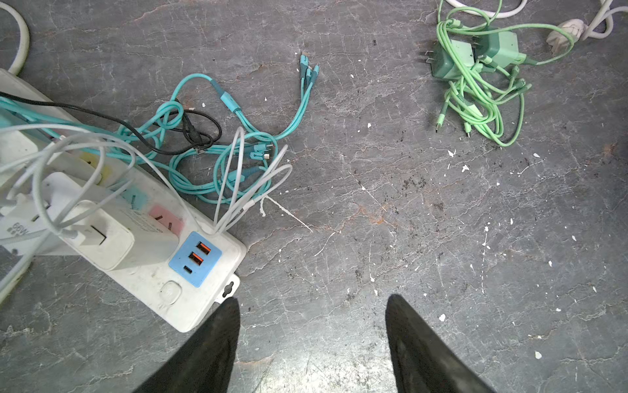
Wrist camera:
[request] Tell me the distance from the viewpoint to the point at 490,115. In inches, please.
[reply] 10.7 in or so.
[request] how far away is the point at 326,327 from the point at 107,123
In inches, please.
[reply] That's roughly 12.3 in.
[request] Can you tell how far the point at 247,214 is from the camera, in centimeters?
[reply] Depth: 23.8 cm.
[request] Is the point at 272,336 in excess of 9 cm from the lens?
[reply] yes
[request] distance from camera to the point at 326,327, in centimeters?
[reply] The depth is 22.1 cm.
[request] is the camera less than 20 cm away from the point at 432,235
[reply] no
